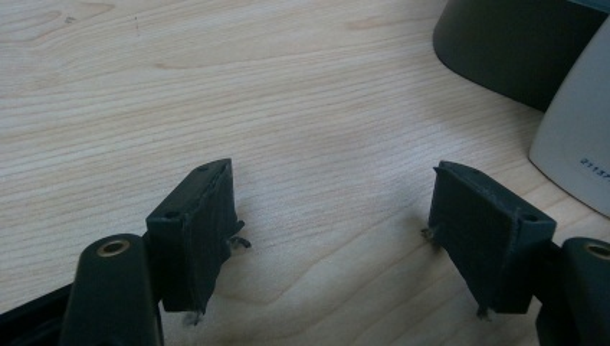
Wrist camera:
Q1. Camera distance of the surface at (265, 216)?
A1. It's about 10.6 centimeters away.

Q2. Measure the surface at (314, 69) to the surface at (265, 216), straight line.
A2. Roughly 7.1 centimeters.

Q3. Kindly provide the distance between the surface at (71, 74) and the surface at (311, 222).
A3. Estimated: 12.4 centimeters.

Q4. How far away from the viewer does the surface at (311, 222) sit?
A4. It's 10.5 centimeters away.

Q5. Depth estimate for the surface at (170, 146), please.
A5. It's roughly 11.8 centimeters from the lens.

